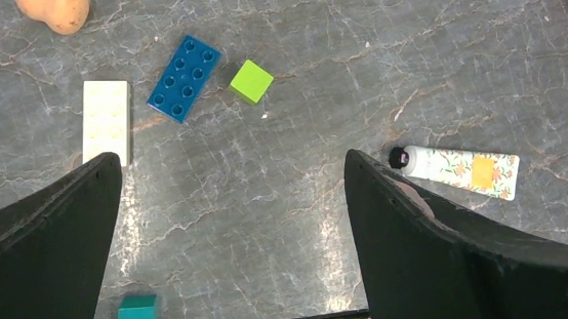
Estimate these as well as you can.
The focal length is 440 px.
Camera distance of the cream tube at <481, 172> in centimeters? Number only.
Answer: 35.8
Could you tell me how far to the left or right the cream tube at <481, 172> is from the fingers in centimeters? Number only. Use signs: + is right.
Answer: 20.2
